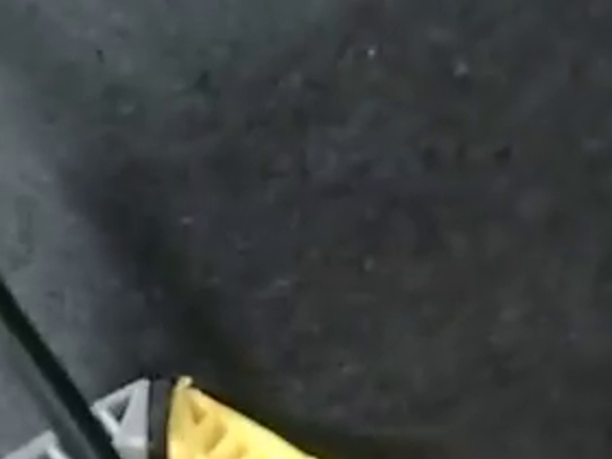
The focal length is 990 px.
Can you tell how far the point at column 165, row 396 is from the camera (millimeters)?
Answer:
Estimated at 122mm.
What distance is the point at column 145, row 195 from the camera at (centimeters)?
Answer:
Estimated at 11.4cm.
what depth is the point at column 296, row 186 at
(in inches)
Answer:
Estimated at 4.4in.
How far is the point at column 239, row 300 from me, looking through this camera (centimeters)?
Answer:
The camera is 11.7cm from the point at column 239, row 300.
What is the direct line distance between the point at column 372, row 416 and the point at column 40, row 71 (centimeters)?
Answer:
I'd say 5.6cm.
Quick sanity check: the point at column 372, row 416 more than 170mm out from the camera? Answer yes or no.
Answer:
no
